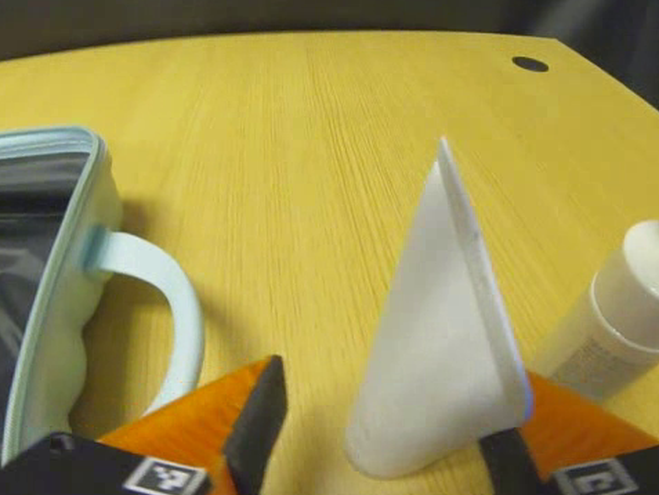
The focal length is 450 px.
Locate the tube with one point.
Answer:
(441, 325)

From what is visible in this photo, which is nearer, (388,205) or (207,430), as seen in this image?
(207,430)

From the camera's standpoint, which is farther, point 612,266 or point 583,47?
point 583,47

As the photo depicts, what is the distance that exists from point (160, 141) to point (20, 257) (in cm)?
18.8

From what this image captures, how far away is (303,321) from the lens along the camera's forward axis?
0.814 feet

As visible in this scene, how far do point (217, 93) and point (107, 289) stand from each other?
297 millimetres

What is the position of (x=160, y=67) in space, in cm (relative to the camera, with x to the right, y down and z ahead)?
(-22.9, -25.7, 50.6)

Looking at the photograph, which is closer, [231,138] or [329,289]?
[329,289]

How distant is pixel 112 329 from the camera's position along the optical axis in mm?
231

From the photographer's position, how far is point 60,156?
24.6 centimetres

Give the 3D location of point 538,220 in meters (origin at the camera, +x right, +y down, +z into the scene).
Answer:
(0.155, -0.019, 0.304)

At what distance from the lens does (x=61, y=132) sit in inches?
9.49

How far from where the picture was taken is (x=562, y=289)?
0.842 ft

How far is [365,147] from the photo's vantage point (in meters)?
0.37

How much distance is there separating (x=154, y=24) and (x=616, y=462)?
73.4cm

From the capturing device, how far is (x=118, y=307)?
24.2 centimetres

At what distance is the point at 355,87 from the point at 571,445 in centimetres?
45.1

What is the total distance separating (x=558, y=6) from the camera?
593 millimetres
